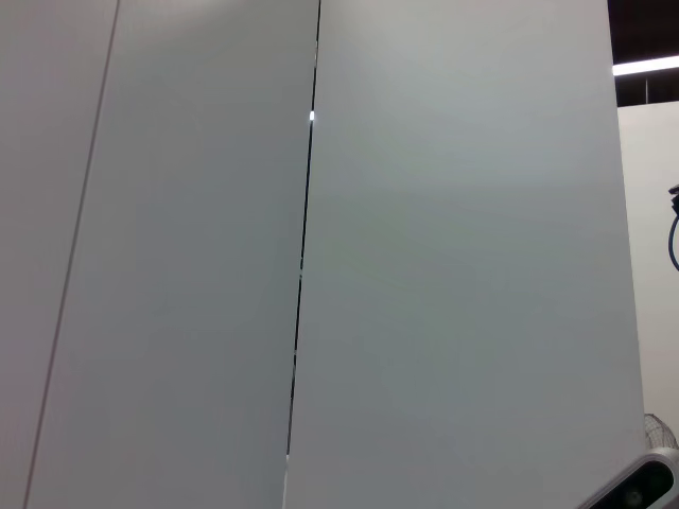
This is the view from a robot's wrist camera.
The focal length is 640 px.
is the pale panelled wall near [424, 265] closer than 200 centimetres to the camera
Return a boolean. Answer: True
